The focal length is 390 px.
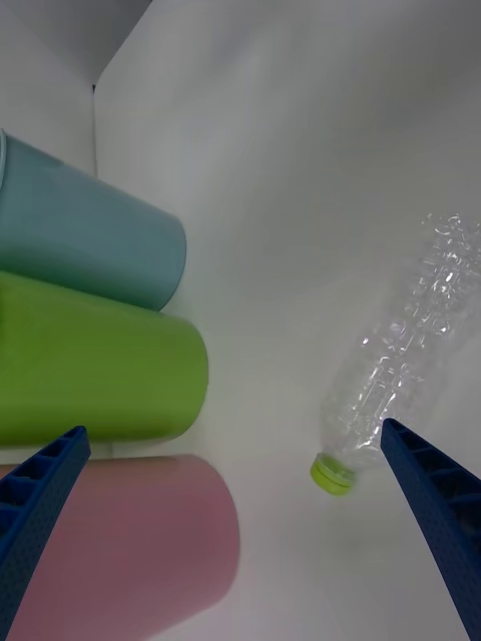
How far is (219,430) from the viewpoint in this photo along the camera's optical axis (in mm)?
413

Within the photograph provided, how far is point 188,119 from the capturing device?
1.818 ft

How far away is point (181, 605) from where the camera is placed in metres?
0.324

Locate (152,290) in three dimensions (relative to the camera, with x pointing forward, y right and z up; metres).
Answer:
(0.486, -0.106, 0.039)

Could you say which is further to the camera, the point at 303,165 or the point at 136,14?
the point at 136,14

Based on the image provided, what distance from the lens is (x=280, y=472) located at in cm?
35.4

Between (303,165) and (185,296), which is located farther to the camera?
(185,296)

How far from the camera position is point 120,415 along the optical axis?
0.369 metres

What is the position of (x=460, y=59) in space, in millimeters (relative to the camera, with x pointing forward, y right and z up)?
(304, 173, 205)

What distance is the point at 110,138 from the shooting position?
28.35 inches

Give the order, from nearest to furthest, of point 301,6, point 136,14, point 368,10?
point 368,10 < point 301,6 < point 136,14

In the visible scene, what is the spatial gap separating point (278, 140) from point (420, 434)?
329mm

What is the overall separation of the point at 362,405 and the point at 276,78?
1.238ft

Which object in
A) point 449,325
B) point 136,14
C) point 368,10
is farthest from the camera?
point 136,14

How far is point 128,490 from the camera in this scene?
32.0 centimetres

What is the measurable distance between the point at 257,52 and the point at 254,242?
25.3cm

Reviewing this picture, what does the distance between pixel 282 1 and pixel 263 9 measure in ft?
0.107

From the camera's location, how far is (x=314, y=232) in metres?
0.376

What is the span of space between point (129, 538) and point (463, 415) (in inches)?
10.05

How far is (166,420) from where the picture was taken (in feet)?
1.359

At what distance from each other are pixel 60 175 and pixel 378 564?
1.449 ft

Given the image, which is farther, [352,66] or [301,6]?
[301,6]

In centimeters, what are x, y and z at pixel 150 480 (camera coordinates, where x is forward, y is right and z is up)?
(34.4, -7.7, -13.8)
